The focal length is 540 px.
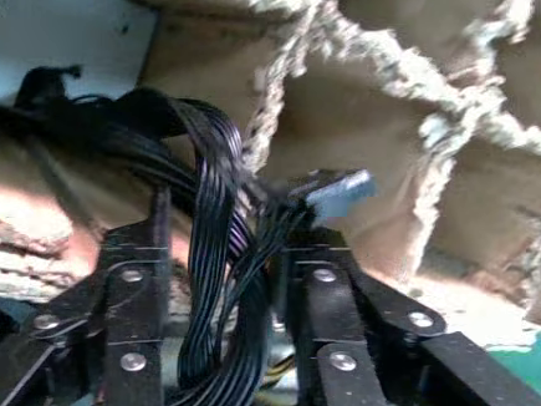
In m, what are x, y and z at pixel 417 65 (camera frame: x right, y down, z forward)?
(0.052, -0.050, 0.206)

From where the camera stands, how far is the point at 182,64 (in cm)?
22.5

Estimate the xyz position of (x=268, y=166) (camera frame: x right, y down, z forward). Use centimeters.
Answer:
(-0.2, -2.0, 30.6)

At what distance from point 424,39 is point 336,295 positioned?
6.44 inches

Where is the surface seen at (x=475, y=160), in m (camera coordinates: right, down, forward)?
(0.111, -0.024, 0.319)

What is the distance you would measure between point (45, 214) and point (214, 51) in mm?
94

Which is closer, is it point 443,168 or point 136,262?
point 136,262

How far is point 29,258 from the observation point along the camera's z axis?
0.414ft

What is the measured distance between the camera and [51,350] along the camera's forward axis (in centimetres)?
9.3

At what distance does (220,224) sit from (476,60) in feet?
0.46

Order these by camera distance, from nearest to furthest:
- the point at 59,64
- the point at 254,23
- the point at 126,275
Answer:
the point at 126,275
the point at 254,23
the point at 59,64

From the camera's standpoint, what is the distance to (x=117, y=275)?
0.12 metres

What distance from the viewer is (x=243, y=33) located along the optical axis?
19.1 cm

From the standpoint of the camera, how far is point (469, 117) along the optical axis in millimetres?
224

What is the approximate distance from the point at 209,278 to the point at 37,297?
43mm

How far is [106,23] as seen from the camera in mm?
237

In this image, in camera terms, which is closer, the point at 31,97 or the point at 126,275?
the point at 126,275

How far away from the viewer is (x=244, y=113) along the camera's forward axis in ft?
0.60

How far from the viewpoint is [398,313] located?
0.11 meters

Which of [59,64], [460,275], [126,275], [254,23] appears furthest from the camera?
[460,275]

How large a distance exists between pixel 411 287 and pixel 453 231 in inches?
3.76

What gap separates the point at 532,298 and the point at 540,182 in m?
0.06
